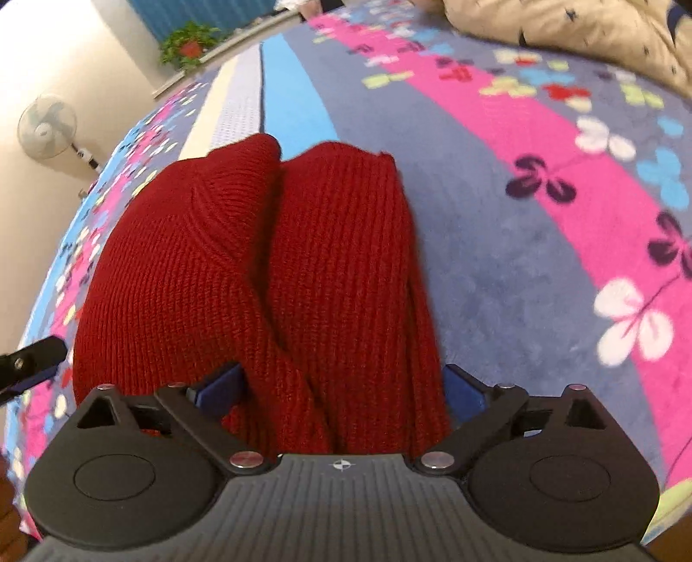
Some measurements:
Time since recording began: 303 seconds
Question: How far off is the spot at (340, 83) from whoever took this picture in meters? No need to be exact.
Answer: 0.46

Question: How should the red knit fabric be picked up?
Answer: Gently pinch it and lift

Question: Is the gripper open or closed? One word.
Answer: Open

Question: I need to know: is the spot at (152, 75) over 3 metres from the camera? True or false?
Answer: False

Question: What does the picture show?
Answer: A black gripper is in front of a red ribbed knit garment lying on a colourful flower-patterned bedspread, with a fan and a potted plant in the background.

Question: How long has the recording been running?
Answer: 303 seconds

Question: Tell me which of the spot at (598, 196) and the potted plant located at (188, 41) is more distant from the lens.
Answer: potted plant located at (188, 41)

